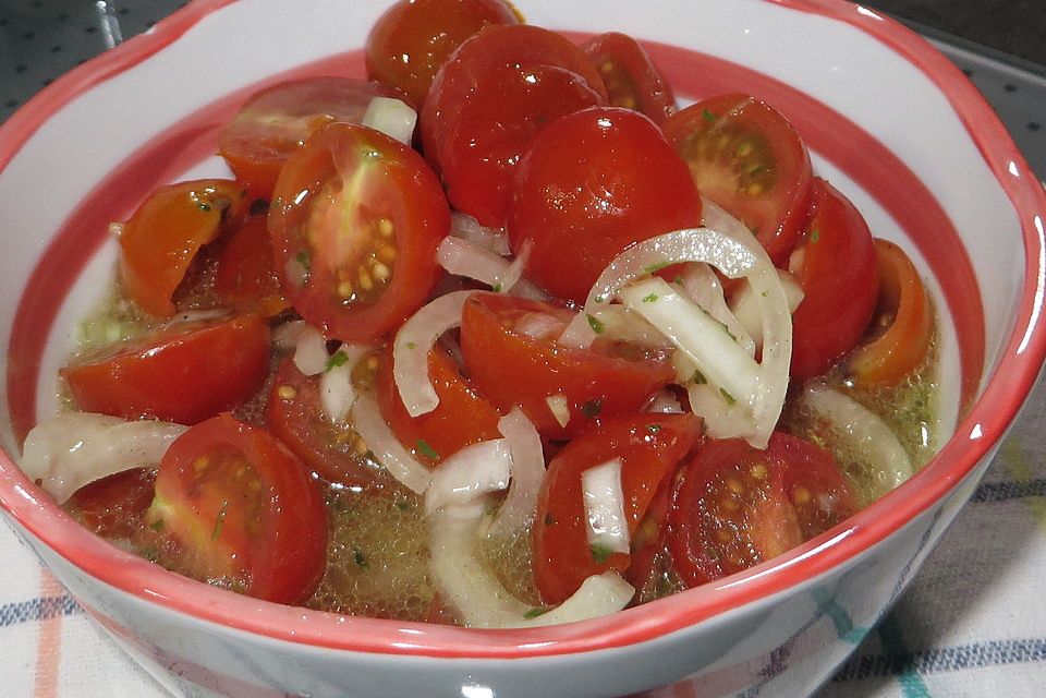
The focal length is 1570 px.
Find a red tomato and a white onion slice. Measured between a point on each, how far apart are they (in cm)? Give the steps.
Red tomato: pixel (356, 232), depth ≈ 23.3 cm
White onion slice: pixel (92, 449), depth ≈ 22.5 cm
Offset in the image plane ≈ 4.9 cm
Depth offset = 23.3 - 22.5 = 0.8 cm
Total distance = sqrt(offset in the image plane^2 + depth offset^2) = sqrt(4.9^2 + 0.8^2) = 5.0 cm
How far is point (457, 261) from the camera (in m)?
0.23
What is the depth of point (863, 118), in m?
0.26
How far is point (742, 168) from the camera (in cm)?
24.0
